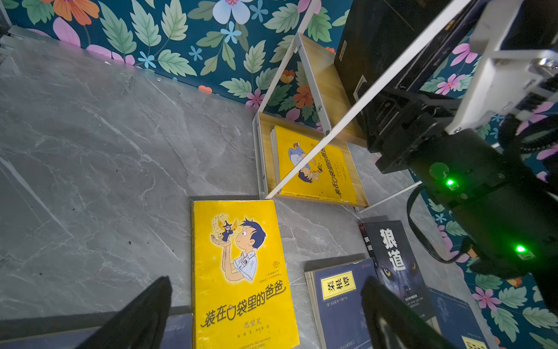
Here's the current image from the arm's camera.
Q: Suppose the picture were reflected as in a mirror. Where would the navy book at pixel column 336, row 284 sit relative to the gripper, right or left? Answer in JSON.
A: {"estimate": "left"}
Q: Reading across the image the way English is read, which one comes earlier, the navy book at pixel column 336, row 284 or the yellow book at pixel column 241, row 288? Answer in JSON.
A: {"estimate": "the yellow book"}
